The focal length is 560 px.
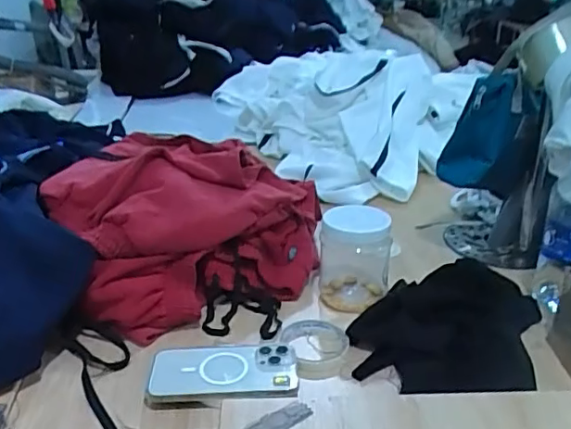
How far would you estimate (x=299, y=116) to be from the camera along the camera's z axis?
4.210 feet

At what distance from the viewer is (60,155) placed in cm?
96.0

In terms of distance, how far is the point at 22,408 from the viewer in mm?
601

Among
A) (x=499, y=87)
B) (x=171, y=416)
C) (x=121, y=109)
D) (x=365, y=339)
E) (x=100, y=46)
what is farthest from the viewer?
(x=100, y=46)

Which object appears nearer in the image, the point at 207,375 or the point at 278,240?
the point at 207,375

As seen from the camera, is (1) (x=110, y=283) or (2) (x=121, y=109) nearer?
(1) (x=110, y=283)

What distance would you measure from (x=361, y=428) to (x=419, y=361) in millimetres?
171

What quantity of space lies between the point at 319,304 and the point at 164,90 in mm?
1267

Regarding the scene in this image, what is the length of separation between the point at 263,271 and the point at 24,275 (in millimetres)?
303

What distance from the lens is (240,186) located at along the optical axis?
79.9 cm

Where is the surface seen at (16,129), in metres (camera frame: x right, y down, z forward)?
(-0.472, -0.150, 0.980)

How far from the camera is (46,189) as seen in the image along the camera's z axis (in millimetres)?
784

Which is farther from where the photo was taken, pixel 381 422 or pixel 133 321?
pixel 133 321

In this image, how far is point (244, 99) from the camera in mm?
1792

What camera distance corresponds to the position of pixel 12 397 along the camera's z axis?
604 millimetres

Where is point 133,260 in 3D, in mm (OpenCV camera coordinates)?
(-192, 59, 709)

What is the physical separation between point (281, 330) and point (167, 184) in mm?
247

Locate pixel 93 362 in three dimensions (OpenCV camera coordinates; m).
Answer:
(-0.225, 0.173, 0.653)

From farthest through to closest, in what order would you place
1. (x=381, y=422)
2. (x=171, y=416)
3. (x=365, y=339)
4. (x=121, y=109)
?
(x=121, y=109) > (x=365, y=339) > (x=171, y=416) > (x=381, y=422)

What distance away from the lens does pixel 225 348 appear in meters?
0.663

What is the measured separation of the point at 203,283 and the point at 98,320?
13.8 cm

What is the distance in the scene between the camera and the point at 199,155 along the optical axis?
2.801 ft

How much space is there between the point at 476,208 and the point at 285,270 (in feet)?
1.387
